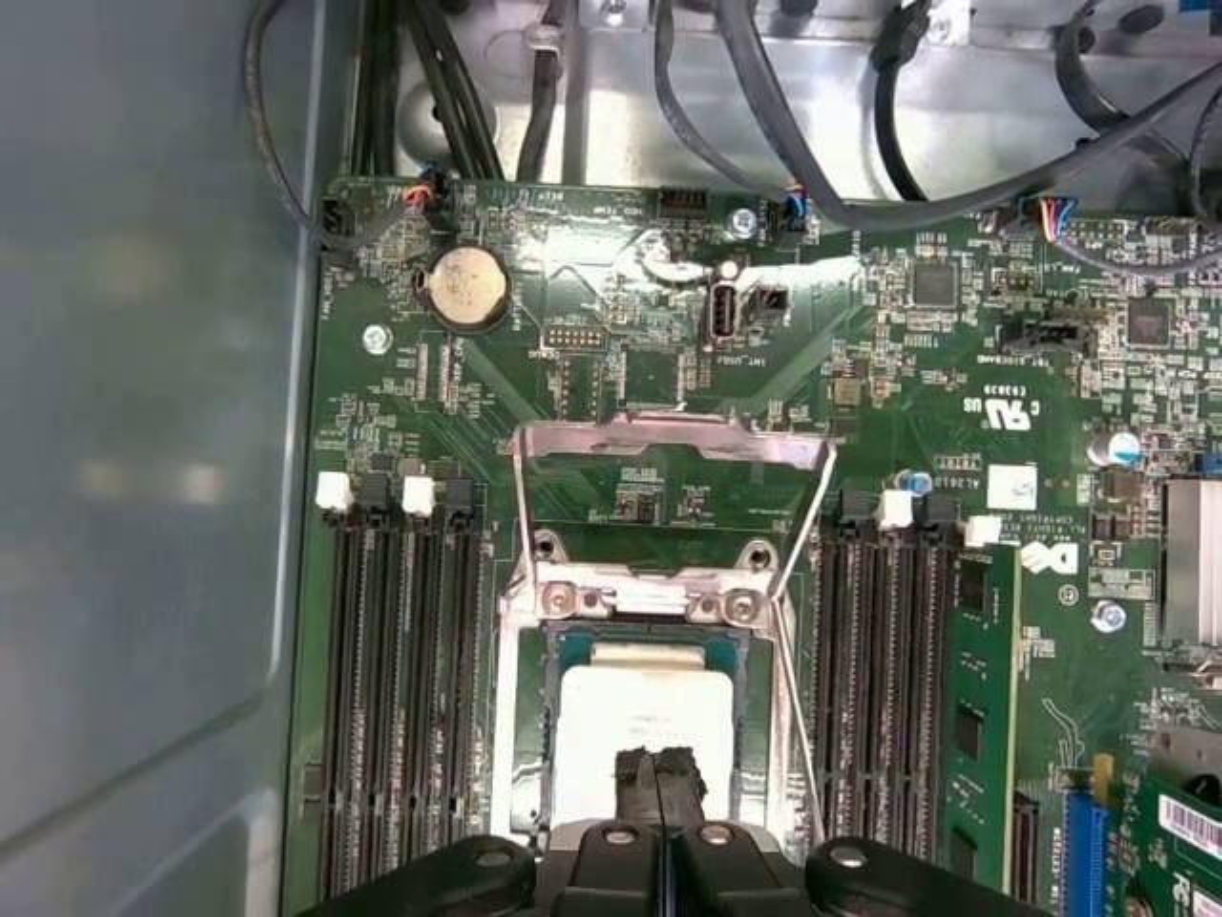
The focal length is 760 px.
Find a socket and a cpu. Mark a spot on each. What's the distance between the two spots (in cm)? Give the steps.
Socket: at (642, 604), depth ≈ 19.1 cm
Cpu: at (638, 713), depth ≈ 18.6 cm
Offset in the image plane ≈ 2.6 cm
Depth offset = 19.1 − 18.6 = 0.5 cm
Total distance = √(offset in the image plane² + depth offset²) = √(2.6² + 0.5²) = 2.6 cm
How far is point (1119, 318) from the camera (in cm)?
20.0
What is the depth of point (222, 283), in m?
0.15
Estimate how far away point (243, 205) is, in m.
0.16
